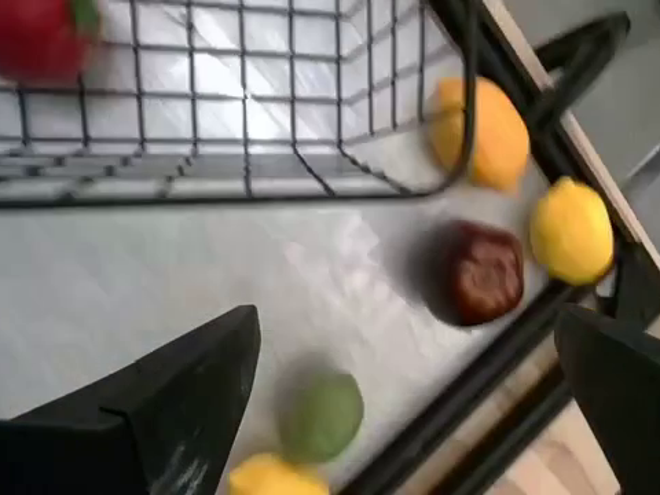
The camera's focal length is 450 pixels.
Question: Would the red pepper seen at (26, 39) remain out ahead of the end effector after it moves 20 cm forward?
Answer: no

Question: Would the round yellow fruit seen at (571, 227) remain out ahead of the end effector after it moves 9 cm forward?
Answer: yes

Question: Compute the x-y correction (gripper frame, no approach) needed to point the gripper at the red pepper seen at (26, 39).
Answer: 150 mm to the left and 73 mm up

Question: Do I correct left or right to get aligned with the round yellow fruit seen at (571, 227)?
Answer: right

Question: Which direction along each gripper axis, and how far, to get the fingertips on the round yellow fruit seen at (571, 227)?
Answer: 119 mm to the right, 30 mm down and 172 mm forward

